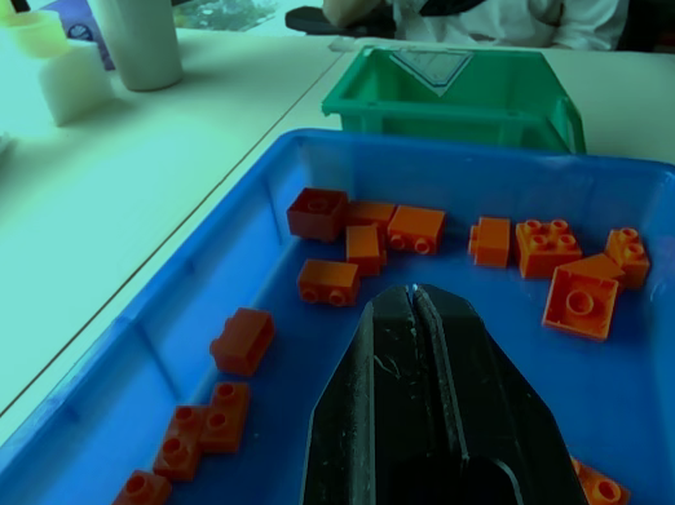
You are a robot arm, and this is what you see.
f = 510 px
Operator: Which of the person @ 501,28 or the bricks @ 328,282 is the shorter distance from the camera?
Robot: bricks
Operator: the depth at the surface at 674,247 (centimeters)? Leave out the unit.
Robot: 23.4
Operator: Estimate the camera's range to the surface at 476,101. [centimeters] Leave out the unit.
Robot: 40.4
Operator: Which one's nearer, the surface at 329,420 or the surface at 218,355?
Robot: surface at 329,420
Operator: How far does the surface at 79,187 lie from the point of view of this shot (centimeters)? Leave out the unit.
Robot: 41.6
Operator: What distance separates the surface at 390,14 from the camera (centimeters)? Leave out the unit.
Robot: 89.8
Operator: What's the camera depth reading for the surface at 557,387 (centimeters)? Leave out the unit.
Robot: 22.2
